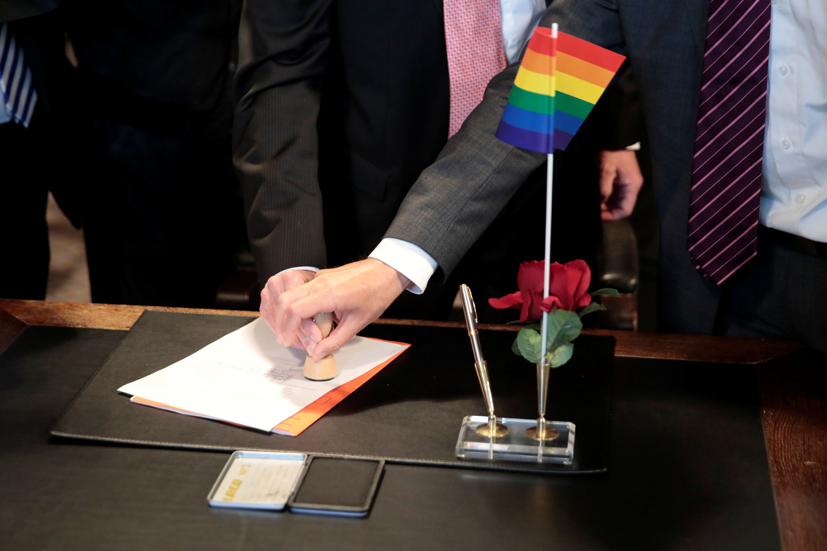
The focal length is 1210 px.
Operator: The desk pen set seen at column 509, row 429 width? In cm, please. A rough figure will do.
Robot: ~10cm
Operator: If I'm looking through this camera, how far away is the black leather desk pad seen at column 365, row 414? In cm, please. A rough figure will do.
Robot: ~121cm
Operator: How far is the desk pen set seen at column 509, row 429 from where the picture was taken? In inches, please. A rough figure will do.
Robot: ~46in
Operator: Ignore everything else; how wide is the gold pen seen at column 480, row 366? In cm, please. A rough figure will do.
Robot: ~1cm
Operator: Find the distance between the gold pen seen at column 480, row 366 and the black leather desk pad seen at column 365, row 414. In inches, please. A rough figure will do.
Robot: ~5in
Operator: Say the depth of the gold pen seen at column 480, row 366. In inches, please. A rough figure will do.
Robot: ~46in
